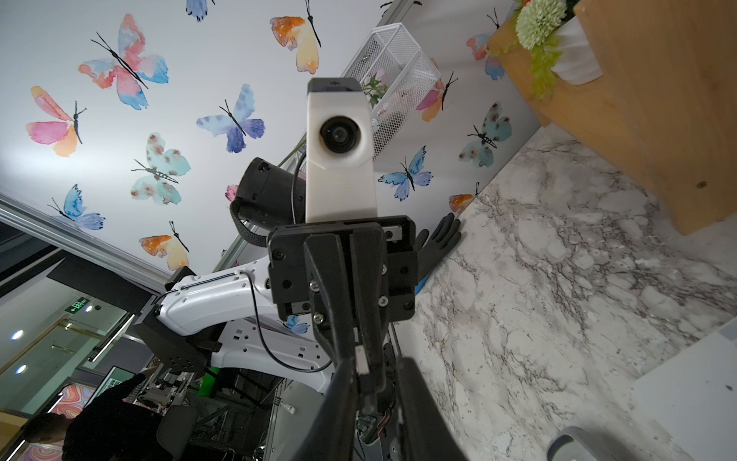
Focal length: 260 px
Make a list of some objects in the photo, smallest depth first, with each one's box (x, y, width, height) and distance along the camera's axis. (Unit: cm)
green artificial flower: [530, 35, 31, 65]; 38.3 cm
white flower pot: [552, 17, 50, 68]; 39.5 cm

